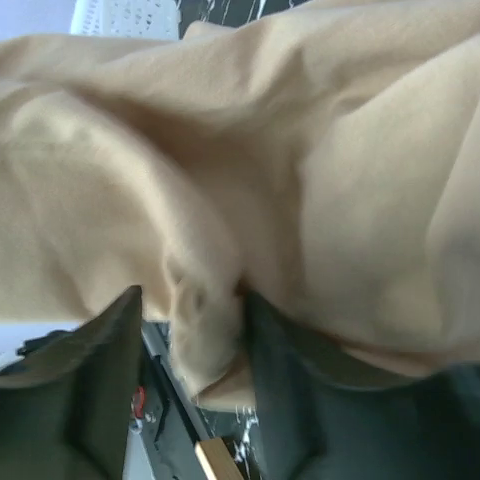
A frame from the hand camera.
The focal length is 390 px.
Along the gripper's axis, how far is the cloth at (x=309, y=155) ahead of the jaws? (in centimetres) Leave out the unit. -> 1.7
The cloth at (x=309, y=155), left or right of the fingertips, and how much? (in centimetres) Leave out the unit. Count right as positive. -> +3.7
